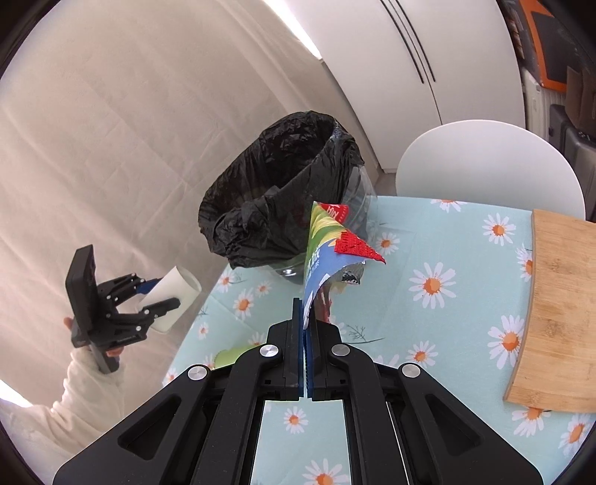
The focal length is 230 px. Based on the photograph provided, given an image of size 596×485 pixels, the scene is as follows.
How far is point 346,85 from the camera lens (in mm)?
1017

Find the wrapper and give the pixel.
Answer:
(328, 246)

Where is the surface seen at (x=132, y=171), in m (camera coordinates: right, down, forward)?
(-0.472, -0.219, 0.509)

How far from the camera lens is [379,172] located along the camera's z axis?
1477 millimetres

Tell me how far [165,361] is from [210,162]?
0.701 metres

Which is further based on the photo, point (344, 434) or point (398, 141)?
point (398, 141)

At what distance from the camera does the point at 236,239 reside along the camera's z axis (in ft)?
0.729

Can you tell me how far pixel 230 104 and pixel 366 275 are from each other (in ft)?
2.408

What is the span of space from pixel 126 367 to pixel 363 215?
0.834 m

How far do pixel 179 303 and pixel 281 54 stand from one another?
107.6cm

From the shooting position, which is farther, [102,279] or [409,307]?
[102,279]

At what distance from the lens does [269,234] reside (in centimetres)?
22.3

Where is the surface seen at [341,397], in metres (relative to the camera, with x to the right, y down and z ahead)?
(0.016, 0.053, 0.068)

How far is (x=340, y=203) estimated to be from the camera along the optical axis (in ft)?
0.778

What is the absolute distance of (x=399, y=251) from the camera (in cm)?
31.0

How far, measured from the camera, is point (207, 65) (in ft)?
1.867

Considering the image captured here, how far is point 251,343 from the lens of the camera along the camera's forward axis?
367 mm

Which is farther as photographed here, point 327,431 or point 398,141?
point 398,141
